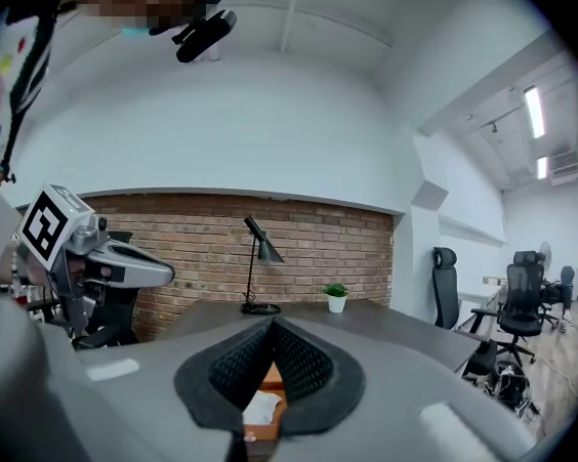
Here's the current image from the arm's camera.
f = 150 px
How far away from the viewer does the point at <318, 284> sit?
The point at <318, 284> sits about 1010 mm away.
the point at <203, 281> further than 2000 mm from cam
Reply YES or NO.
NO
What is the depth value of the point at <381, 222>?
1195 mm from the camera.
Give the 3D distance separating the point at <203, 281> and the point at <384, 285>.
It's about 1366 mm.
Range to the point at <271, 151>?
909 mm or so.
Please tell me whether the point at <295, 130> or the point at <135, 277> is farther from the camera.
The point at <295, 130> lies farther out.
